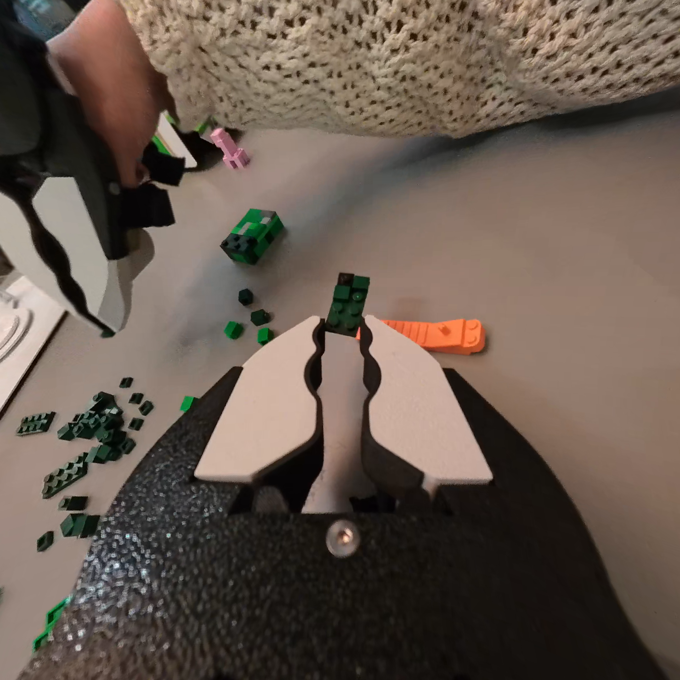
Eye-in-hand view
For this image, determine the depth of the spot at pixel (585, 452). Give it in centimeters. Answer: Approx. 11.8 centimeters.
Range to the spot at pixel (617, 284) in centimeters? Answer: Approx. 14.6 centimeters.
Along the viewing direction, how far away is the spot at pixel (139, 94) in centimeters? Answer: Approx. 15.5 centimeters.
